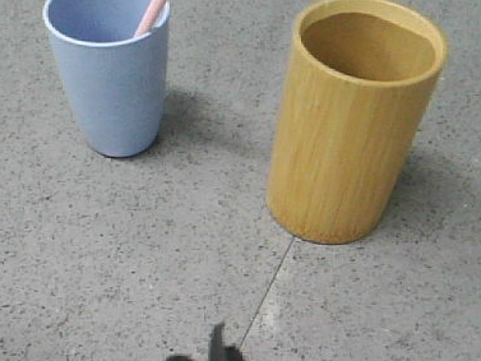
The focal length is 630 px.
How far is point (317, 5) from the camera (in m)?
0.35
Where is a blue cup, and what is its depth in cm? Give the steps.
Location: (111, 70)
Endpoints: (58, 66), (166, 66)
Span in pixels = 166 - 58 = 108 px
Physical span ≈ 6.9 cm
Distance from the camera = focal length · physical span / span in pixels = 630 · 6.9 / 108 = 40.2 cm
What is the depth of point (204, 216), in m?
0.43
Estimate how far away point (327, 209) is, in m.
0.39
